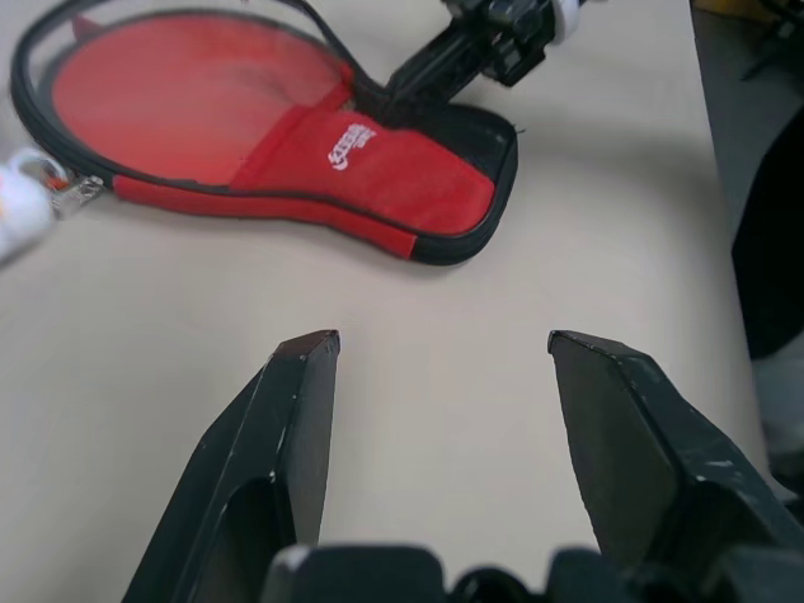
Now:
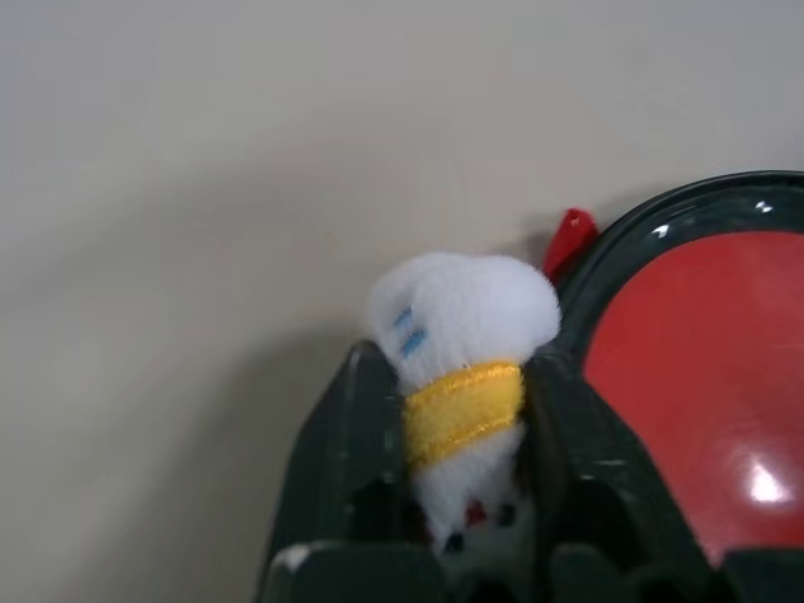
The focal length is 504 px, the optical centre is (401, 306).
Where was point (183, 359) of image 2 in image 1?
out of view
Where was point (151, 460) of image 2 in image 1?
out of view
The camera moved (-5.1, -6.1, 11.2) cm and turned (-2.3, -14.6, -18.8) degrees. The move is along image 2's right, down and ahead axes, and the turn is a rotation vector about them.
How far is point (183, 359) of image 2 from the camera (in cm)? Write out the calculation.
In image 1: out of view, so can't triangulate
Estimated depth ≈ 11.4 cm
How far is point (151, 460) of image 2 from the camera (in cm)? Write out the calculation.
In image 1: out of view, so can't triangulate
Estimated depth ≈ 10.1 cm
